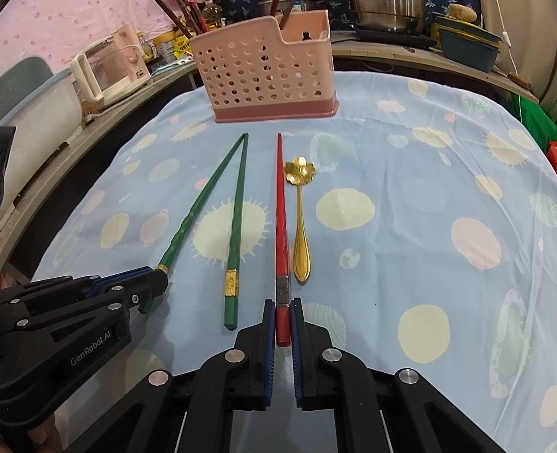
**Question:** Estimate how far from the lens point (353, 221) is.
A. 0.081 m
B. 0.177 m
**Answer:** B.

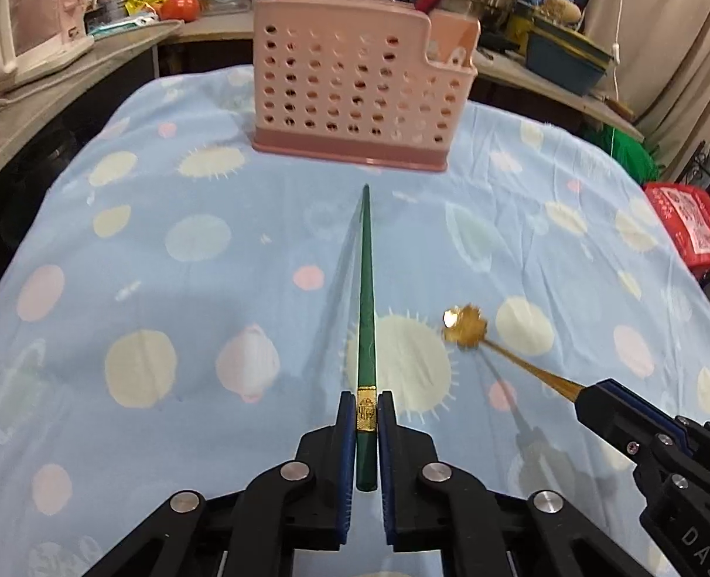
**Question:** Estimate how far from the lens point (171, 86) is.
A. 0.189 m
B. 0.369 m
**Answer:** B.

